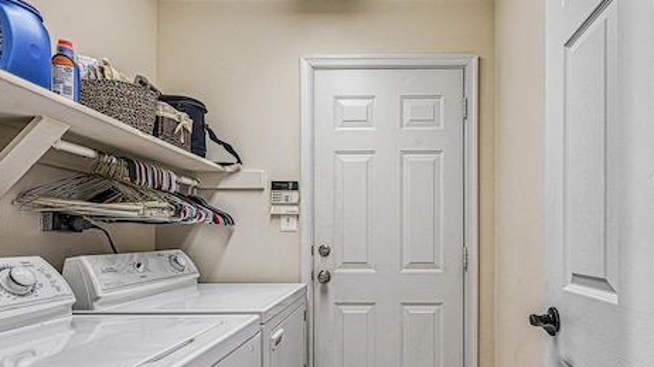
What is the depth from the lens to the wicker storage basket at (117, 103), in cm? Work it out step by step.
Opposite edges: (80, 80), (156, 115)
Real span across the line of sight ≈ 29.7 cm
Span in pixels = sqrt((156 - 80)^2 + (115 - 80)^2) = 84 px
Focal length ≈ 490 px
Distance = focal length * real span / span in pixels = 490 * 29.7 / 84 = 173.2 cm
